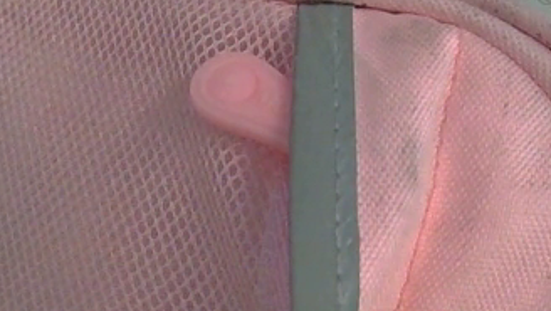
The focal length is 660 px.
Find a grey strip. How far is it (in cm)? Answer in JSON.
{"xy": [323, 222], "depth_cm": 9.9}
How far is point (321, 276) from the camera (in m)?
0.10
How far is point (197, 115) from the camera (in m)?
0.12
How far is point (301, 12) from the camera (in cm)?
12.1
